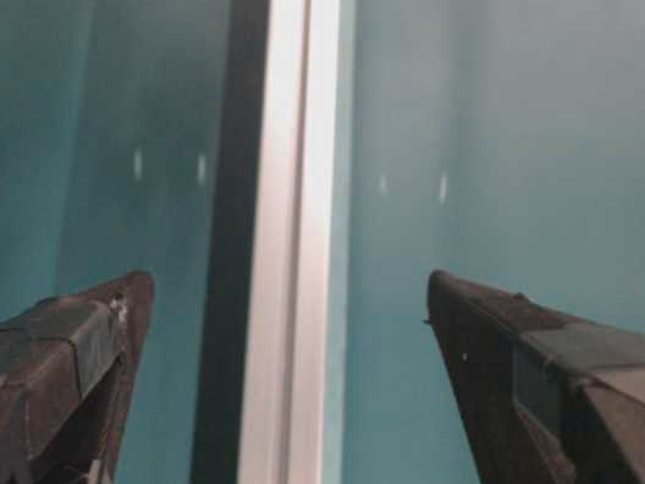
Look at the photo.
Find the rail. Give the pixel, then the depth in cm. [293, 267], 31.7 cm
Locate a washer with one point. I can't answer that: there isn't a washer in the photo.
